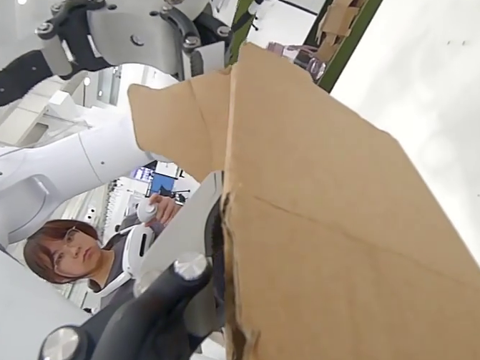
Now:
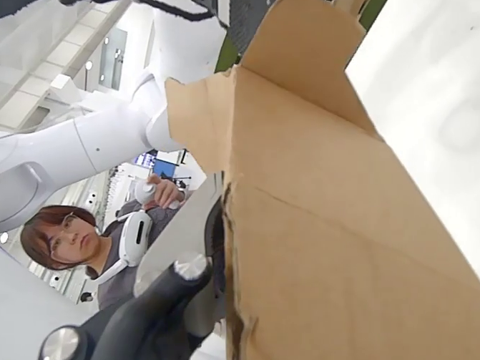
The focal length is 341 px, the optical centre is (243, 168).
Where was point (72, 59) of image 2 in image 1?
hidden
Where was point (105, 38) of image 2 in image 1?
hidden
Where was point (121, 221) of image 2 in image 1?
[123, 234]
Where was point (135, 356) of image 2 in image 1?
on the gripper
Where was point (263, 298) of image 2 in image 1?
moved
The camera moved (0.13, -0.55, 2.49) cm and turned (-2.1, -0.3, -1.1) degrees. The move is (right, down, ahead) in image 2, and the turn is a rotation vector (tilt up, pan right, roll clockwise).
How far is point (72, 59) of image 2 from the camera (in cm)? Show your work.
Match in image 1: hidden, so can't triangulate
Estimated depth: about 614.4 cm
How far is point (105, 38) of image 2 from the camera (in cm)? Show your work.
Match in image 1: hidden, so can't triangulate
Estimated depth: about 662.6 cm
